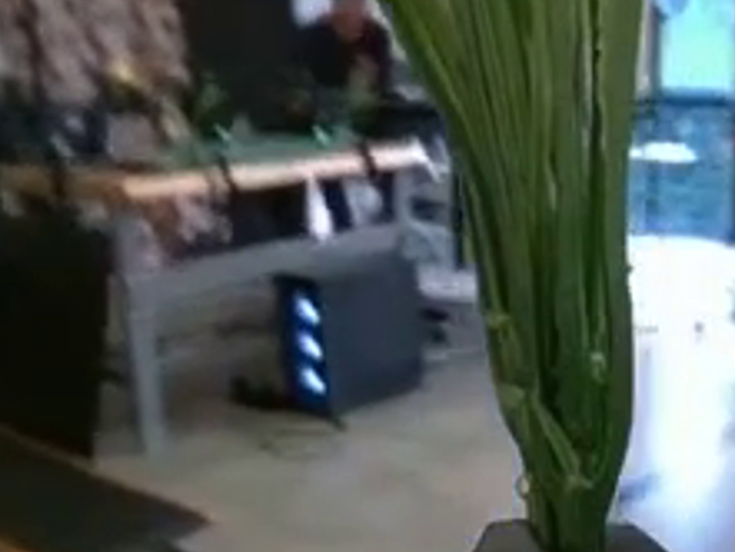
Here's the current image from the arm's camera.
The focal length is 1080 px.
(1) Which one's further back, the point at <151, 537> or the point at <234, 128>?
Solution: the point at <234, 128>
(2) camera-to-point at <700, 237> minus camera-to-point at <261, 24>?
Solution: 97 centimeters
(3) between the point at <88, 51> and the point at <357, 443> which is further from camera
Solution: the point at <88, 51>
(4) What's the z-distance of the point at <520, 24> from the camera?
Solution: 9 centimeters
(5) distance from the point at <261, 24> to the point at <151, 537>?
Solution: 218 centimeters
